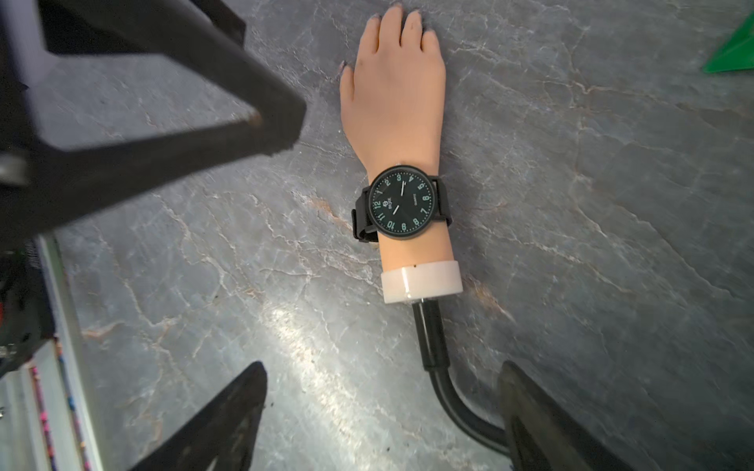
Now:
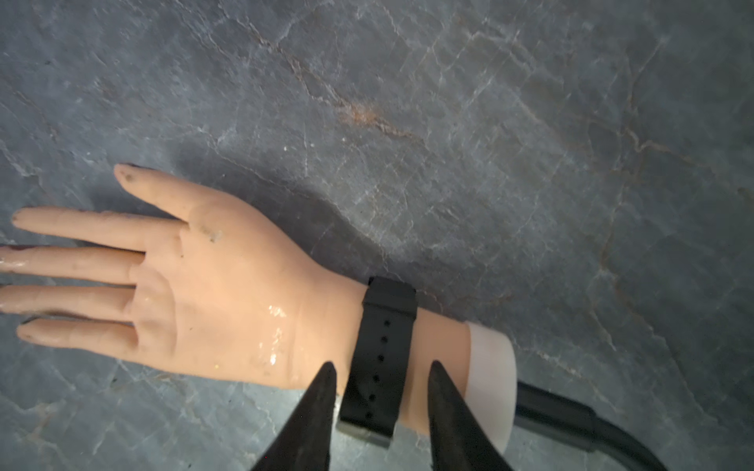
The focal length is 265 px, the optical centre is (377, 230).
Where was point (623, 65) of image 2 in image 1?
[561, 47]
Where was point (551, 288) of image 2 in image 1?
[539, 194]
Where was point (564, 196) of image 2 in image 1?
[535, 130]
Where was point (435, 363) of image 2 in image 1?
on the gripper
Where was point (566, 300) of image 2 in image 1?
[553, 201]
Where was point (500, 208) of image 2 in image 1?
[488, 144]
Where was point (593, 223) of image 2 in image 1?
[562, 144]
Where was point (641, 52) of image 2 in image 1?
[572, 37]
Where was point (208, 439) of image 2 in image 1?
[277, 337]
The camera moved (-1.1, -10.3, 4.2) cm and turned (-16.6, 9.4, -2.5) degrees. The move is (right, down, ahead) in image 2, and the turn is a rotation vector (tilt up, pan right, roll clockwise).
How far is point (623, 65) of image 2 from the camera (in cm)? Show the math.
In image 1: (561, 47)
Lens distortion: small, but non-square pixels can throw off triangulation
Depth ≈ 13.9 cm
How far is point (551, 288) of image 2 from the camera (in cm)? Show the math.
In image 1: (539, 194)
Lens distortion: small
With the camera's turn undone = (539, 194) rotated by (16.6, -9.4, 2.5) degrees = (497, 123)
Disparity in y = 123 − 288 = -165 px
Pixels from centre = 123 − 230 = -107 px
Depth = (focal length × move down − pixels from centre × move ahead) / disparity = (265 × (-10.3) − (-107) × 4.2) / (-165) = (-2729.5 − (-449.4)) / (-165) = -2280.1 / (-165) = 13.8 cm
